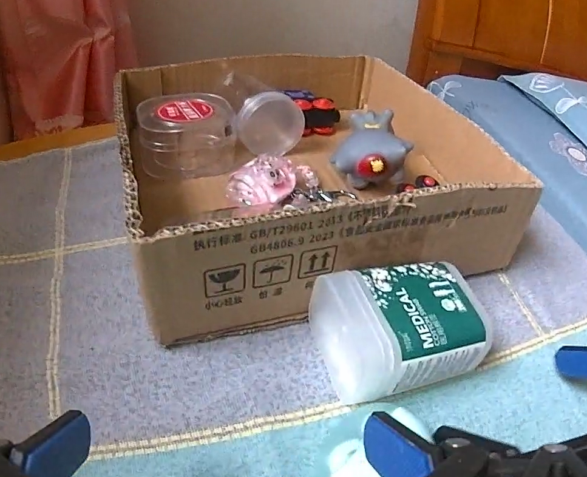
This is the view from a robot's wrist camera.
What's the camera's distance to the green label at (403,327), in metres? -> 0.207
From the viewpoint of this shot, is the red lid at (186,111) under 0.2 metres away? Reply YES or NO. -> NO.
